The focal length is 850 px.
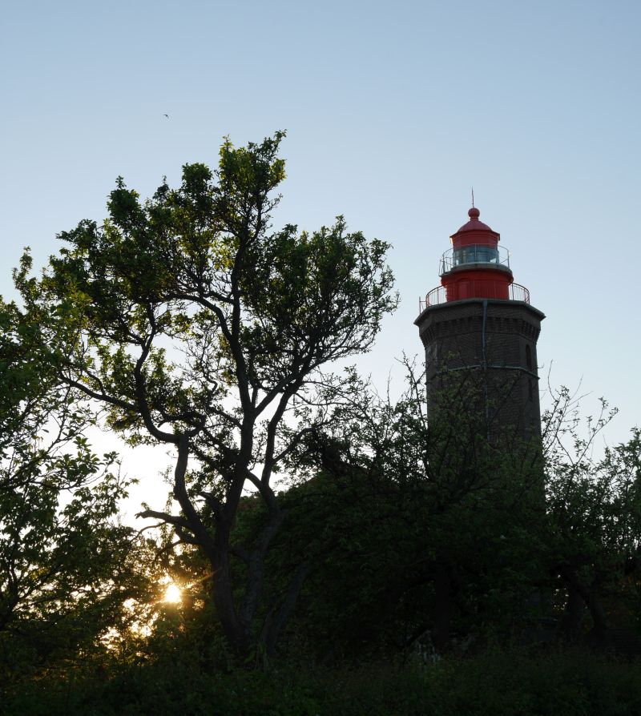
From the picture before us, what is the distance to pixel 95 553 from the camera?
674 inches

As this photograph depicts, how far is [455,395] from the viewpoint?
2438 cm

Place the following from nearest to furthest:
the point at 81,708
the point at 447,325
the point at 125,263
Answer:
1. the point at 81,708
2. the point at 125,263
3. the point at 447,325

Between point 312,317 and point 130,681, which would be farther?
point 312,317

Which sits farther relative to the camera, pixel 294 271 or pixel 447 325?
pixel 447 325

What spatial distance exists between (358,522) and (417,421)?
3.21 metres

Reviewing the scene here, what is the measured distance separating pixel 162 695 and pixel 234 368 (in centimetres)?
1091

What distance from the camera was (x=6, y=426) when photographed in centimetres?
1494

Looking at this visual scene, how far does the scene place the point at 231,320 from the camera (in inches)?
869

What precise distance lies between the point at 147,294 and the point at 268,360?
11.8ft

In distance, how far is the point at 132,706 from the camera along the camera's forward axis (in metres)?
13.5

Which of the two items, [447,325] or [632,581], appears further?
[447,325]

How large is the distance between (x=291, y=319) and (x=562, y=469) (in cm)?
951

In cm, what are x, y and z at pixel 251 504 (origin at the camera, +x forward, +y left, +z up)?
(2639, 216, -459)

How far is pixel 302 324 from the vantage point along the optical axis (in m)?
22.3

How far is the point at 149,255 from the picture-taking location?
20.8 metres

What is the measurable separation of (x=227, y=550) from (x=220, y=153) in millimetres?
9872

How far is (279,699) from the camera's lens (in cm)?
1471

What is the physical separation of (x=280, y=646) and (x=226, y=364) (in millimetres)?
8407

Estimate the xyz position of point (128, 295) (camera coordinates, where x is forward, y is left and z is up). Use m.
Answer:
(21.44, 4.86, 1.59)

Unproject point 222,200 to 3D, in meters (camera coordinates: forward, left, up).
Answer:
(21.73, 2.52, 4.05)

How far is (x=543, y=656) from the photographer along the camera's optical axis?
19.1 m

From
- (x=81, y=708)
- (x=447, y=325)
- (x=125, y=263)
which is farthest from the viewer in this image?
(x=447, y=325)
